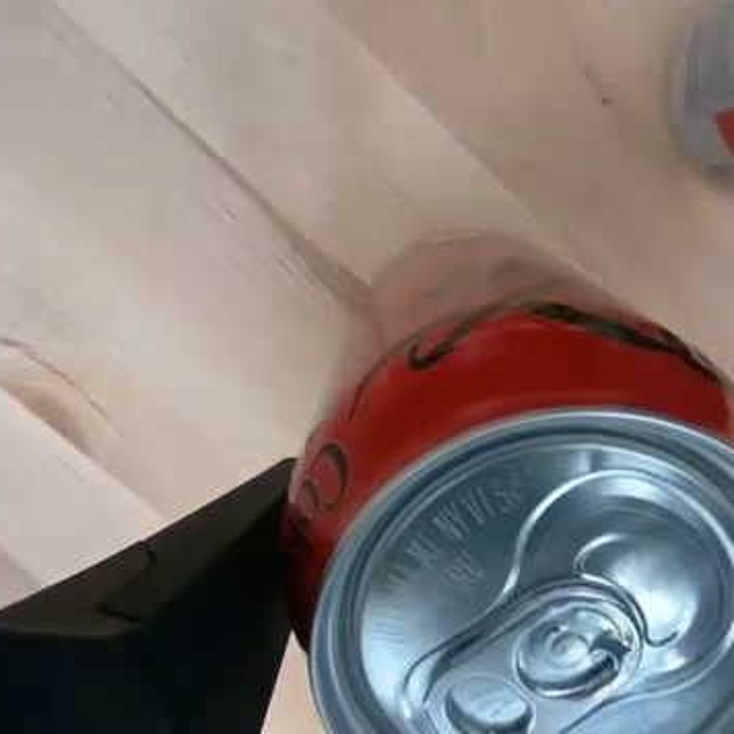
Would taping a card over the right half of the image leave the silver can at x=568, y=592 mostly uncovered? -> No.
Which half, bottom or top, does the silver can at x=568, y=592 occupy after the frame is given a three-quarter turn anticlockwise? -> Bottom.
Which half of a mirrored copy of this photo contains the red can at x=495, y=341, left or right? -> Left.
